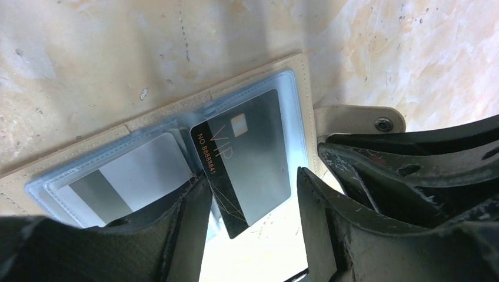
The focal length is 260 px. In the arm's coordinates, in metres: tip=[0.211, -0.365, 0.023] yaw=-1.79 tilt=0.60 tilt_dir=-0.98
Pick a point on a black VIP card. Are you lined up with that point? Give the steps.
Black VIP card: pixel (238, 139)
Where the gripper would land if lowered vertically: (250, 169)
Error right in the image ≈ -0.008 m
Error up in the image ≈ 0.021 m
Image right, in the arm's axes = (cos(yaw), sin(yaw)) = (cos(-1.79), sin(-1.79)) = (-0.217, -0.976)
Image up, in the arm's axes = (-sin(yaw), cos(yaw)) = (0.976, -0.217)
Move = error right · image right + error up · image up = -0.008 · (-0.217, -0.976) + 0.021 · (0.976, -0.217) = (0.022, 0.003) m
Goal = tip + move = (0.211, -0.365) + (0.022, 0.003) = (0.233, -0.362) m
Length of the move = √(0.022² + 0.003²) = 0.022 m
Lined up (within 0.02 m)? 0.022 ≥ 0.02, so no
